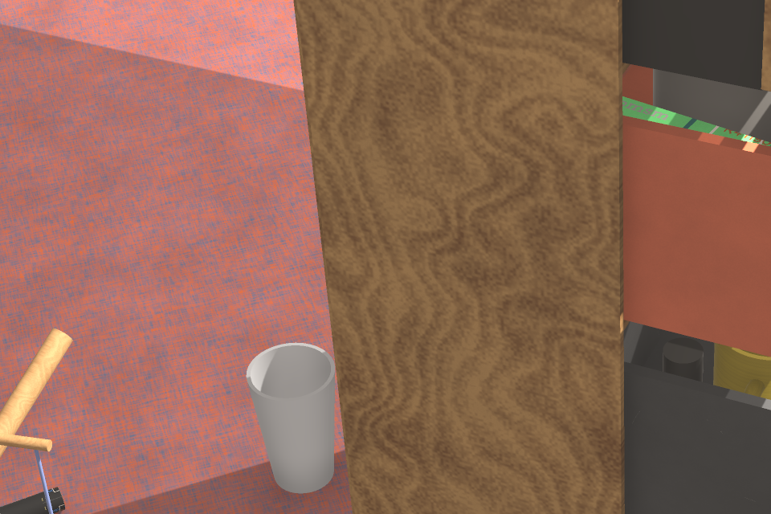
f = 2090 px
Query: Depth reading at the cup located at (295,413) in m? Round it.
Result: 1.5 m
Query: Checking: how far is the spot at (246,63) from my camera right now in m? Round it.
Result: 2.1 m
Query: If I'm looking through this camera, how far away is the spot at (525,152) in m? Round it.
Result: 1.1 m
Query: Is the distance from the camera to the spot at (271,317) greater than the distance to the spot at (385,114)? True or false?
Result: true
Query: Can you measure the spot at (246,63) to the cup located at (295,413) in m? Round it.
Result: 0.6 m
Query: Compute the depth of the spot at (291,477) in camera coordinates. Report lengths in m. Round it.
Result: 1.6 m
